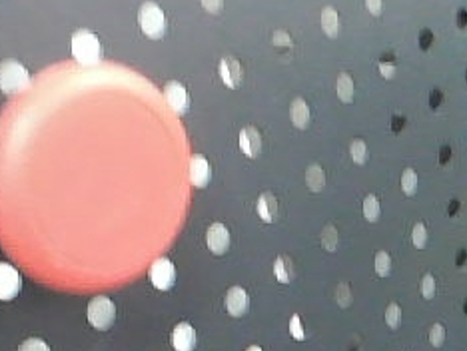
Quick check: width of the red button?
Answer:
roughly 4.0 centimeters
What distance separates the red button from the camera?
Answer:
roughly 17.0 centimeters
